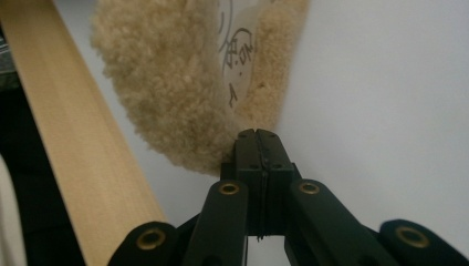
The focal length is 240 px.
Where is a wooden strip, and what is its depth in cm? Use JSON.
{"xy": [111, 203], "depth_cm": 15.1}
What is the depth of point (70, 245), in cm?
17.2
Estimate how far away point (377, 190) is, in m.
0.149
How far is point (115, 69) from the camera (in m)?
0.074
